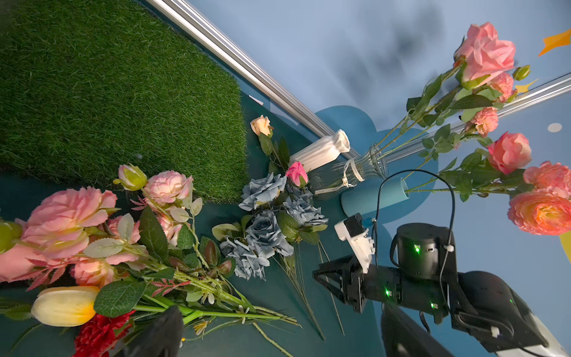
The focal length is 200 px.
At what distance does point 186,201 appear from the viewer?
0.28 m

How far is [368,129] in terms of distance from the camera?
27.40 inches

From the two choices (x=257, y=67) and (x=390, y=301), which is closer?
(x=390, y=301)

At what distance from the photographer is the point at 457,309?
26.0 cm

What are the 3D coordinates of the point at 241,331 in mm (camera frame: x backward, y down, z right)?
(-350, 227, -70)

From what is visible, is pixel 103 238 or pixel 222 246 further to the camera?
pixel 222 246

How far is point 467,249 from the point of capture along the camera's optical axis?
2.080 feet

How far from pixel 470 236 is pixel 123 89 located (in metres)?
0.94

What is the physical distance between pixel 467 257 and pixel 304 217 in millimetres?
636

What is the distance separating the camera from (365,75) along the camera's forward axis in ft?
1.65

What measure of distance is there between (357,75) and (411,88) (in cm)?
16.9

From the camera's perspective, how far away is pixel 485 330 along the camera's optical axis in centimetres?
23.5

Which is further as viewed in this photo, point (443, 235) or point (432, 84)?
point (432, 84)

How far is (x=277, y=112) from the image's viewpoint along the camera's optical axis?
550mm

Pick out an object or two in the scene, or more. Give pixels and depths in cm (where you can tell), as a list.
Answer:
- yellow tulip (61,304): 16.9 cm
- glass vase (348,173)

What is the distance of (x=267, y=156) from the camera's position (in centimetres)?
50.5

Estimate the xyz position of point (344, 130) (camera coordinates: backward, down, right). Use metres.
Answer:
(-0.692, -0.200, 0.219)

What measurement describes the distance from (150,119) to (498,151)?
0.64m
